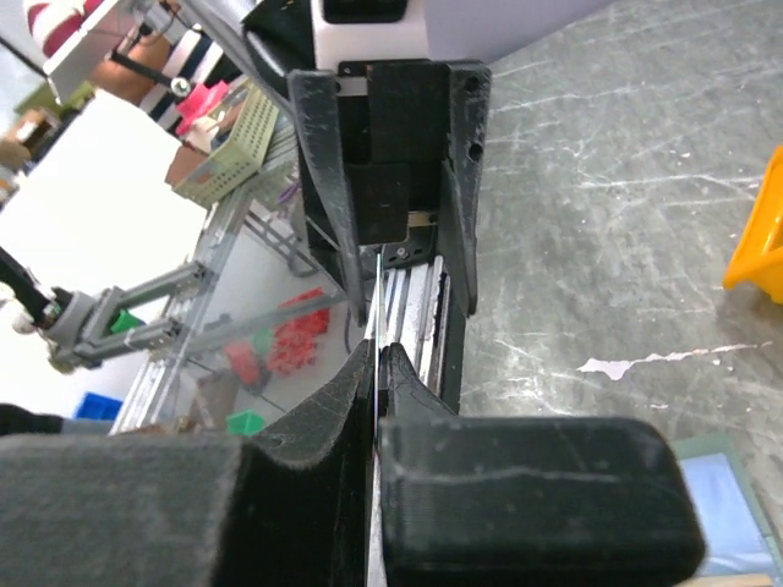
To be in line with the yellow bin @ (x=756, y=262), the fingertips should slide 0.220 m to the right.
The along-axis distance from the fingertips to the yellow bin works out to 0.116 m.
